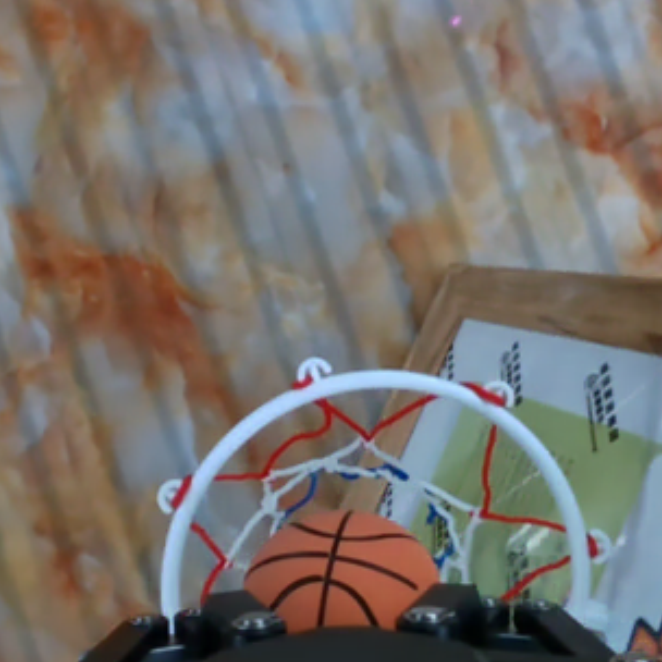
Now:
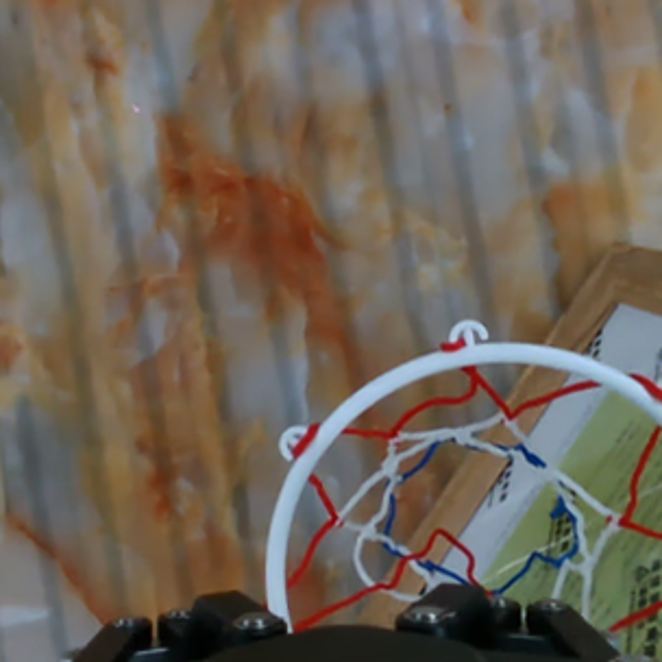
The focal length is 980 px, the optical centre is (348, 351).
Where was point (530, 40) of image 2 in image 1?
[351, 96]
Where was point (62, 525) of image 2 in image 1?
out of view
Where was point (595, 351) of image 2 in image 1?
[450, 365]
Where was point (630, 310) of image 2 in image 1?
[473, 323]
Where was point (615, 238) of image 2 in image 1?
[453, 261]
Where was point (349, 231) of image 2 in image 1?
[212, 292]
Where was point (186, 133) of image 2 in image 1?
[39, 222]
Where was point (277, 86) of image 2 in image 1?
[122, 167]
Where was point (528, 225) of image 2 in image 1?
[376, 262]
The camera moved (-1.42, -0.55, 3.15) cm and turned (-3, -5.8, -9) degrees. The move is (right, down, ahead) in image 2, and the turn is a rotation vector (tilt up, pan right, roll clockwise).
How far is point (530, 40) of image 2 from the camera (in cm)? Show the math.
Match in image 1: (351, 96)
Lens distortion: small
With the camera's turn undone = (351, 96) rotated by (3, 5.8, 9) degrees = (496, 50)
Shift in x = 496 - 530 = -34 px
Pixels from centre = 496 - 348 = 148 px
Depth = (focal length · move right - pixels from centre · move ahead) / shift = (980 · (-1.42) - 148 · 3.15) / (-34) = (-1391.6 - 466.2) / (-34) = -1857.8 / (-34) = 54.6 cm
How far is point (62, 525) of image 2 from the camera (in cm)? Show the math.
Match in image 1: out of view, so can't triangulate
Depth by eye ≈ 58.8 cm
